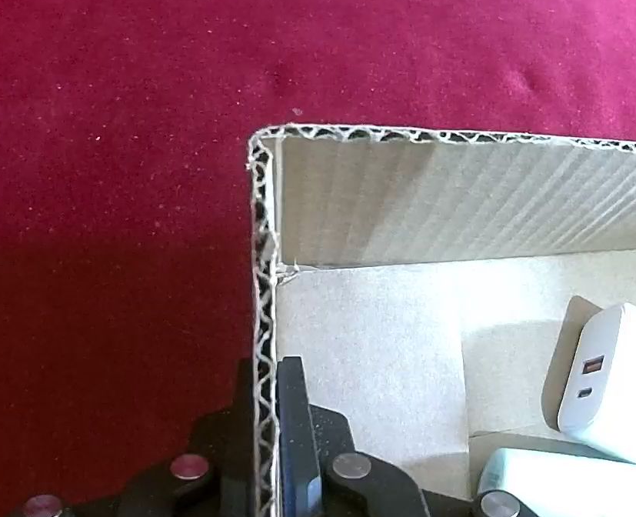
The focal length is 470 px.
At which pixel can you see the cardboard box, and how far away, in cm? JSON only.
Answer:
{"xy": [542, 188], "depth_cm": 10.7}

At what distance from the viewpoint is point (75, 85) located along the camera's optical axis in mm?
164

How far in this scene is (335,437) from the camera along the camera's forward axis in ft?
0.283

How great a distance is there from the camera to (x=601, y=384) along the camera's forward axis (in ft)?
0.391

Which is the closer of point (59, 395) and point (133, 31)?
point (59, 395)

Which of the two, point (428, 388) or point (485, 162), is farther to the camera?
point (428, 388)

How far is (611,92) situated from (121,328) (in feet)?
0.755

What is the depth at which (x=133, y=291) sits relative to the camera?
13.7 cm

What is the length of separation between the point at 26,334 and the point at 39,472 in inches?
1.75

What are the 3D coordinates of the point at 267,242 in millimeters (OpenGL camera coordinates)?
(-8, 3, -77)

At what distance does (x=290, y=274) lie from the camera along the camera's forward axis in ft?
0.464

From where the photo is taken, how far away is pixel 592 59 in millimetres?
192

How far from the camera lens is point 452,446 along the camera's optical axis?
13.0 centimetres

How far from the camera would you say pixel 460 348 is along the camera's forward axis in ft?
0.457

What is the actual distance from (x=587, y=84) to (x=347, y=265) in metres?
0.150

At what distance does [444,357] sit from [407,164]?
68 millimetres

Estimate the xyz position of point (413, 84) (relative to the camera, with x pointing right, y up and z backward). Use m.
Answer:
(0.038, 0.067, -0.174)

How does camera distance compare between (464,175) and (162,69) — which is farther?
(162,69)
